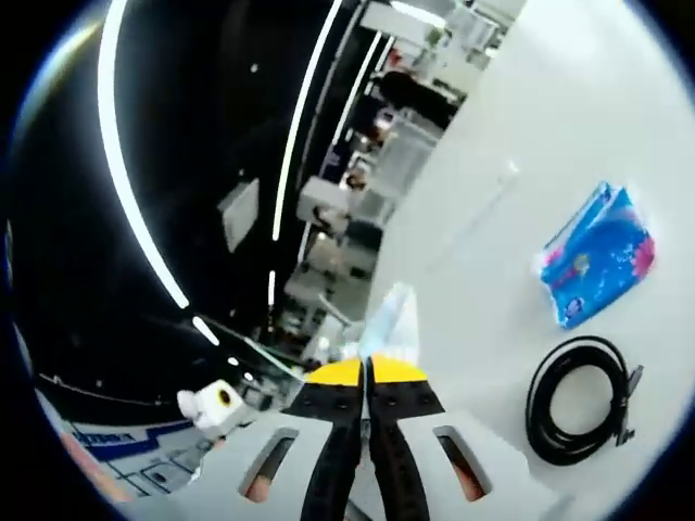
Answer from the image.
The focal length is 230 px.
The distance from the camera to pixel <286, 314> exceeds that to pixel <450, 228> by 4.228 meters.
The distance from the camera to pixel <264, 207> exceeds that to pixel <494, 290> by 3.762 meters.
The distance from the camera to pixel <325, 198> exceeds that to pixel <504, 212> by 3.719 meters.
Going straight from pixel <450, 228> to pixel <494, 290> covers 0.241 meters.
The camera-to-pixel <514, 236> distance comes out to 0.280 meters.
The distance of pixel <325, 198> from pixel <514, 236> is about 3.977 meters.
